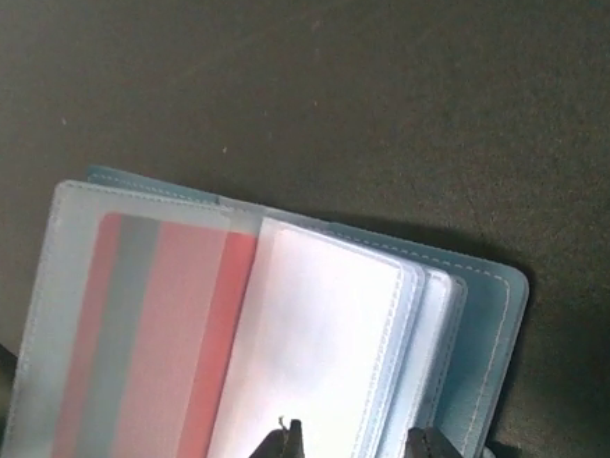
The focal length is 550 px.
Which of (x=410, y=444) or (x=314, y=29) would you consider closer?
(x=410, y=444)

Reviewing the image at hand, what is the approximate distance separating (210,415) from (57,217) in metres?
0.074

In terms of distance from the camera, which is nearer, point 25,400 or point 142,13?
point 25,400

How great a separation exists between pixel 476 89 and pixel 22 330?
0.236 metres

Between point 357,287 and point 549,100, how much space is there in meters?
0.062

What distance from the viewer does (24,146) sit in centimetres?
28.6

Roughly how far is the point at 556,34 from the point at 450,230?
0.168 ft

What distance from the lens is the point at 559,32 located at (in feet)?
0.410

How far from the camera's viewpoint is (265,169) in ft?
0.583

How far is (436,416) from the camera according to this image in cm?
12.2

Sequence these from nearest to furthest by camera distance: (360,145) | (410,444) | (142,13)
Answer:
(410,444) → (360,145) → (142,13)

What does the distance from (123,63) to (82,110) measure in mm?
33

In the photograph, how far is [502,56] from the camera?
133mm

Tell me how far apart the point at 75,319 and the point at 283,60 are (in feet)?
0.337

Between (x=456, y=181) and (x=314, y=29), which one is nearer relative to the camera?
(x=456, y=181)

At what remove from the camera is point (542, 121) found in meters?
0.124

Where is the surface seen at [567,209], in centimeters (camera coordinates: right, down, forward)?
(5.8, -0.4, 11.8)

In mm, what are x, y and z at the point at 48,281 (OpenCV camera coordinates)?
(-54, 11, 118)

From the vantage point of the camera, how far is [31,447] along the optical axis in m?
0.123

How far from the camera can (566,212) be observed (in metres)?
0.118

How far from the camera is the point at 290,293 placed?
0.471ft

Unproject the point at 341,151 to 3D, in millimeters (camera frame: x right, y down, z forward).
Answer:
(11, -22, 159)

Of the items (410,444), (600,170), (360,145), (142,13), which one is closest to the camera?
(410,444)
